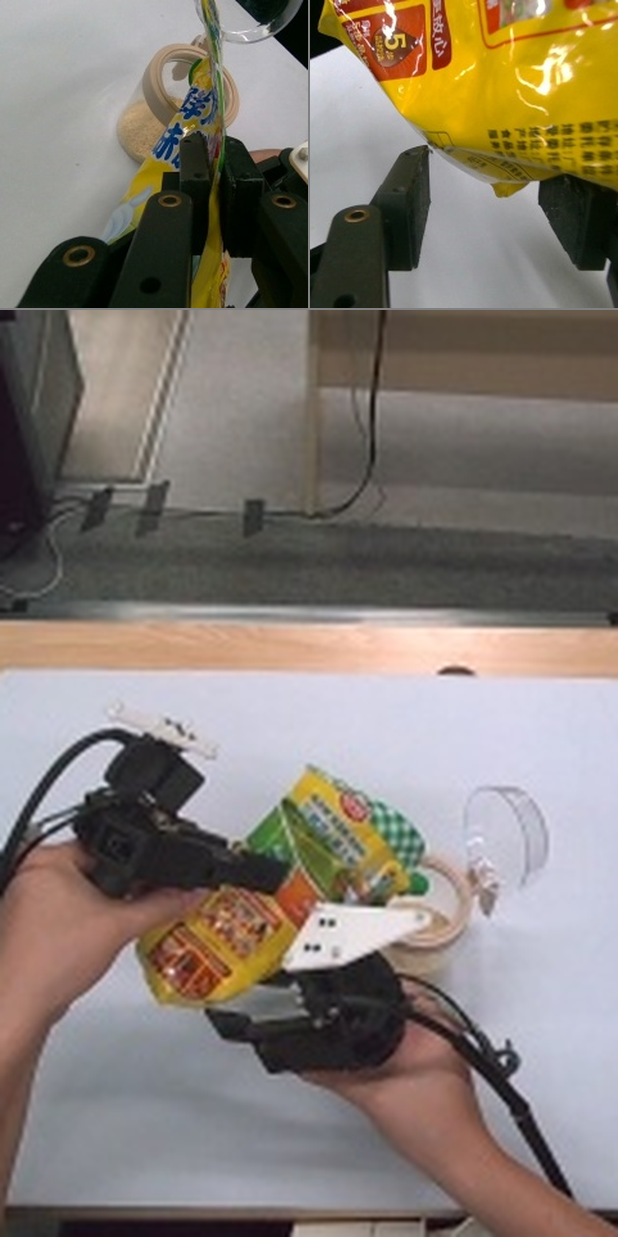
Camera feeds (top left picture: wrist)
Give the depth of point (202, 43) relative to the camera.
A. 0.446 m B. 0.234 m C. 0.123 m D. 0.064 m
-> B.
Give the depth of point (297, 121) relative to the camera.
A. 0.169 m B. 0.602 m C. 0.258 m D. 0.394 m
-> D.
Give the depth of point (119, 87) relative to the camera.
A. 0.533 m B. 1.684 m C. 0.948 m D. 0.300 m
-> D.
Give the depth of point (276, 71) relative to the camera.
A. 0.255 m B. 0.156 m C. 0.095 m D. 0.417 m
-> D.
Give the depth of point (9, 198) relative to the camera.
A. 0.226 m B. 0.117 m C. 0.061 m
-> A.
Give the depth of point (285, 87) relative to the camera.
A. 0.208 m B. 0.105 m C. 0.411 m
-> C.
